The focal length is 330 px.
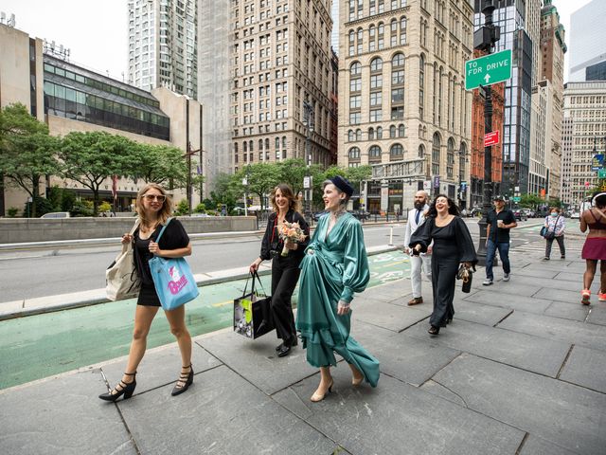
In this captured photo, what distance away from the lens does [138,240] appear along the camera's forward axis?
116 inches

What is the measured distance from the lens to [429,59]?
6512 centimetres

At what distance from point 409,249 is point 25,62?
4979 centimetres

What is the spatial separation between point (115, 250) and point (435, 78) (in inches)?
2816

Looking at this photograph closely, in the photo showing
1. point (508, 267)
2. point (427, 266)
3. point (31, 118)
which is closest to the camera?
point (427, 266)

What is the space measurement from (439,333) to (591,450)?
7.38 feet

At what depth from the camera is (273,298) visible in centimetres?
382

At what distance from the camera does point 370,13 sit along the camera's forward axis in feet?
218

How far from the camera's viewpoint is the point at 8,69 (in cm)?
3597

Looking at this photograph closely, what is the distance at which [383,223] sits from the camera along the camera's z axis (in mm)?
40562

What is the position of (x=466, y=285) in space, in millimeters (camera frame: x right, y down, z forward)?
(2316, 826, 4715)

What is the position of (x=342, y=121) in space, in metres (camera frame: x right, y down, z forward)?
(8.15, -21.91, 69.00)

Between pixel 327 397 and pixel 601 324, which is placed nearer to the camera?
pixel 327 397

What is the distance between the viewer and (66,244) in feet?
51.2

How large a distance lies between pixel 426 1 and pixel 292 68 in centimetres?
2916

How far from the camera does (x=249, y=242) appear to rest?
18000mm

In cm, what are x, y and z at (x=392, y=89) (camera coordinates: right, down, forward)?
(1744, -2685, 6481)

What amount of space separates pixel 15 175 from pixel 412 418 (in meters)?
35.6

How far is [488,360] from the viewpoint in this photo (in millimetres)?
3660

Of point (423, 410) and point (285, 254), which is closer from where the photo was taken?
point (423, 410)

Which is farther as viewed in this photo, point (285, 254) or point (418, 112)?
point (418, 112)

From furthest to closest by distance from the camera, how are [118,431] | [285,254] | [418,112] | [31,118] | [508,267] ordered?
[418,112], [31,118], [508,267], [285,254], [118,431]

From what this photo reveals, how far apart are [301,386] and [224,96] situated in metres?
68.5
